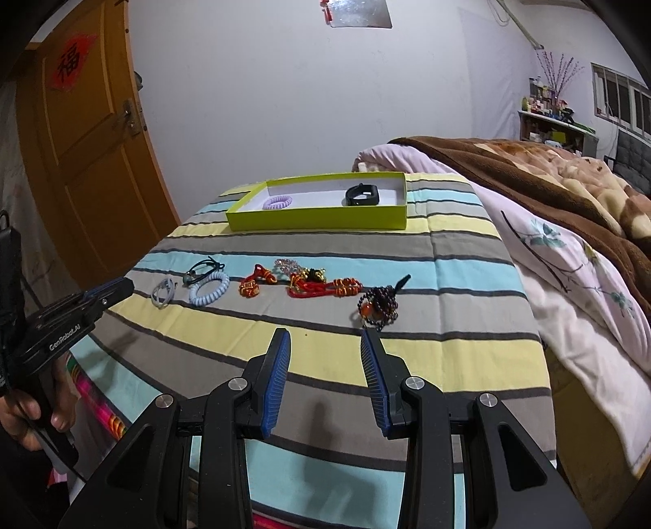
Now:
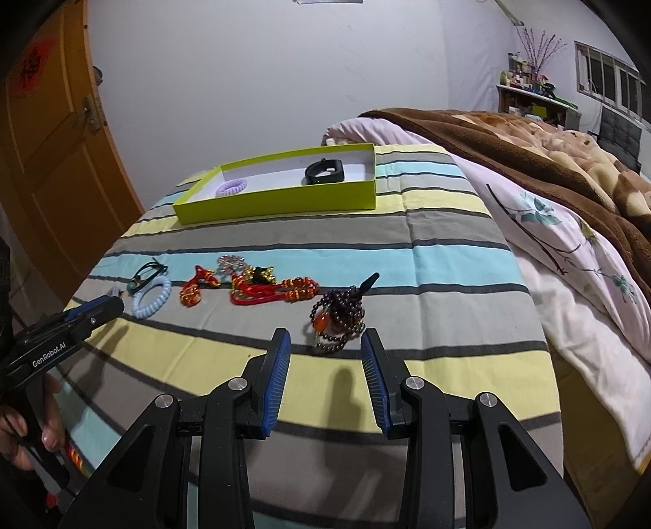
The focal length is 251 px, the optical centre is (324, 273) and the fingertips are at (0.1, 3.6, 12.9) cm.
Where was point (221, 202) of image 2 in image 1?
[269, 214]
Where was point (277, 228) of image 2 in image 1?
[323, 240]
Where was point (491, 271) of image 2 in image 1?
[496, 281]
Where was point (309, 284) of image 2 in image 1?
[355, 283]
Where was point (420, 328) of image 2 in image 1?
[438, 319]
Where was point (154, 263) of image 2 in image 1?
[210, 260]
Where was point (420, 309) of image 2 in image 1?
[439, 306]
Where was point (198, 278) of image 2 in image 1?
[256, 275]
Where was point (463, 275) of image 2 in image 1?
[474, 283]
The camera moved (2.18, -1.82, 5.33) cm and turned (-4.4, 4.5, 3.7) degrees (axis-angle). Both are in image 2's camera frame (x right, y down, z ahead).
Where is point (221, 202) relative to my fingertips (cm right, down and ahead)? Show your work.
Match in image 1: (269, 214)
Lens distortion: too large to triangulate
Estimated depth ≈ 28.6 cm
Right of the camera ≈ -12.9 cm
Down from the camera ≈ -8.8 cm
From the fingertips = (right, down, depth) − fingertips = (-12.9, -8.8, 28.6) − (0.1, 3.6, 12.9) = (-13.0, -12.4, 15.7) cm
Would closing now pinch that exact spot? no
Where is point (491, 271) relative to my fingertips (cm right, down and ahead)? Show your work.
Match in image 1: (496, 281)
Lens distortion: too large to triangulate
Estimated depth ≈ 17.2 cm
Right of the camera ≈ 13.7 cm
Down from the camera ≈ -0.2 cm
From the fingertips = (right, down, depth) − fingertips = (13.7, -0.2, 17.2) − (0.1, 3.6, 12.9) = (13.6, -3.8, 4.3) cm
Would closing now pinch that exact spot? no
